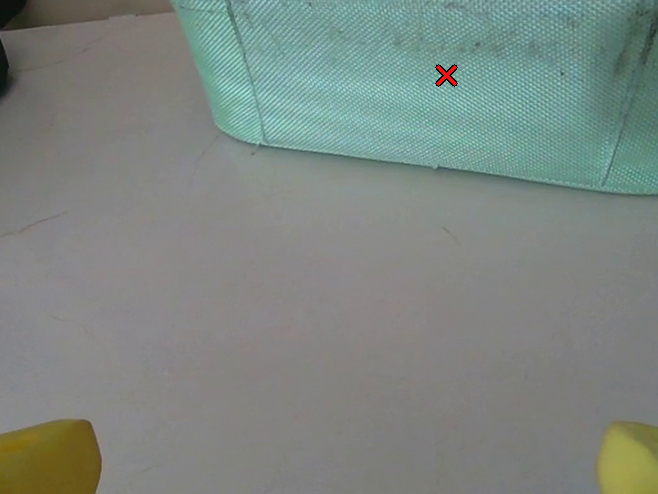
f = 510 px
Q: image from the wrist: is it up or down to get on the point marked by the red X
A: up
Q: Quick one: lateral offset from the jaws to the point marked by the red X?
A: 3.8 cm right
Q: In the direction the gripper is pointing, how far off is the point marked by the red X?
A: ~13.7 cm
